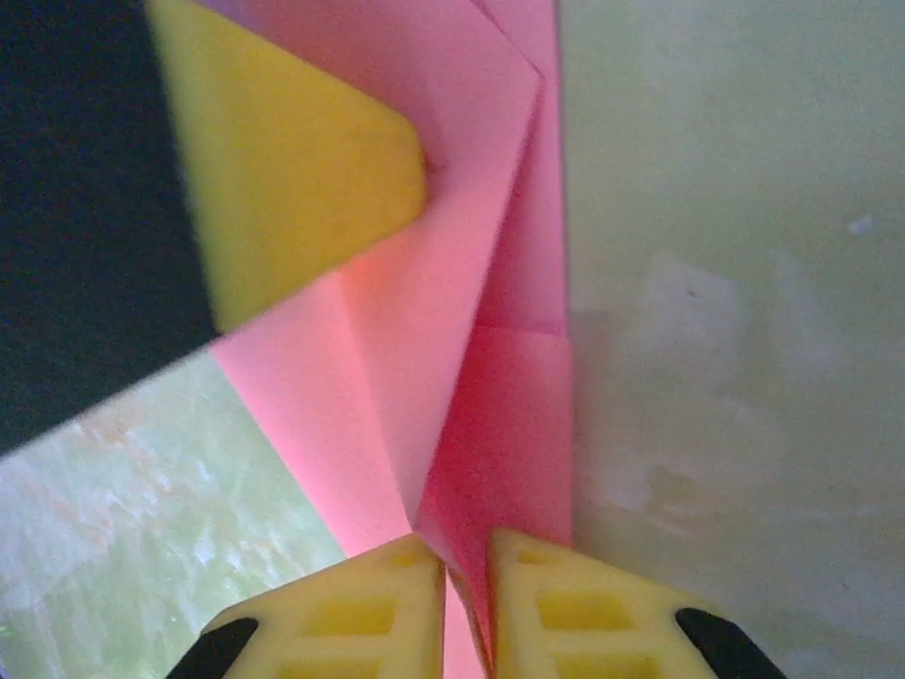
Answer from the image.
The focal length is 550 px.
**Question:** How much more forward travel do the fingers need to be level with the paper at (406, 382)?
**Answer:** About 2.0 cm.

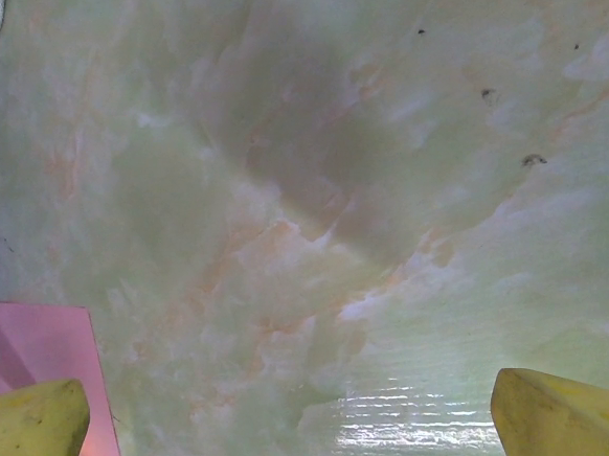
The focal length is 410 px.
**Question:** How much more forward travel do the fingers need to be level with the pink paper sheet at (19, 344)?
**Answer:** About 14.3 cm.

